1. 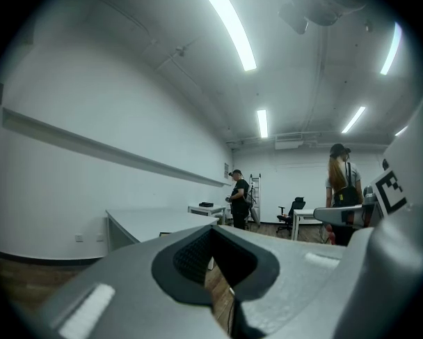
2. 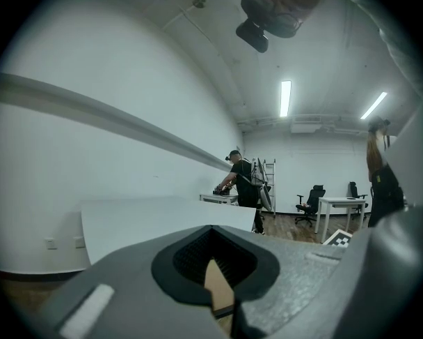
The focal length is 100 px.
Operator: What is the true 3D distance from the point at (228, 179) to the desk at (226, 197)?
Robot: 0.3 m
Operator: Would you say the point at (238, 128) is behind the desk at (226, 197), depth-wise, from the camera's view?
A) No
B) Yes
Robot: B
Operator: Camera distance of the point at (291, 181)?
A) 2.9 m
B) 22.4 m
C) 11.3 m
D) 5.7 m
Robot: A
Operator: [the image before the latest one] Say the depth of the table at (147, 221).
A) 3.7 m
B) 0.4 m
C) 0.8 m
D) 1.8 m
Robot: C
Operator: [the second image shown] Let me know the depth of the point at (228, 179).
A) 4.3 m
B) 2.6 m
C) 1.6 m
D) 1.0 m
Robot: C
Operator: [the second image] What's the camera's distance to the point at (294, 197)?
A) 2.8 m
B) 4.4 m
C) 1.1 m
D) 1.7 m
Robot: A
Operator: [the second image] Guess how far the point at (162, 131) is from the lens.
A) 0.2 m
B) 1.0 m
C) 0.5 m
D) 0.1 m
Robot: B
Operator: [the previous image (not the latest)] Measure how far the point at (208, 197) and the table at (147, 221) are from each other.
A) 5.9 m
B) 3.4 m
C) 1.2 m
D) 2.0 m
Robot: D
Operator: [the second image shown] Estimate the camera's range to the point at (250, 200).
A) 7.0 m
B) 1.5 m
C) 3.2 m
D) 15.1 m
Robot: B
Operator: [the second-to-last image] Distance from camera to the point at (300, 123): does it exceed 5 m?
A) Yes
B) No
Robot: B
